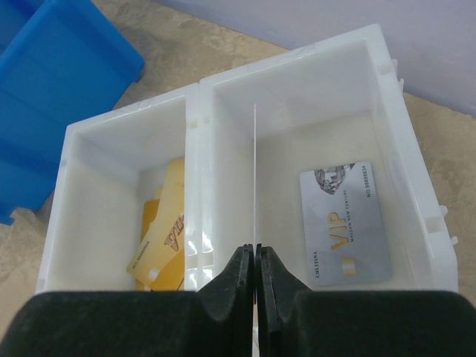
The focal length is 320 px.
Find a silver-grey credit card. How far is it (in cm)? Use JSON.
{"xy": [345, 237], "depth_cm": 22.7}
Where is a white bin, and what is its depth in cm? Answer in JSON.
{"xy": [323, 89], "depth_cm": 22.7}
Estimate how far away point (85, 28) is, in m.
0.303
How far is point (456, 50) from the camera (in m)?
0.205
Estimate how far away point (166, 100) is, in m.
0.230
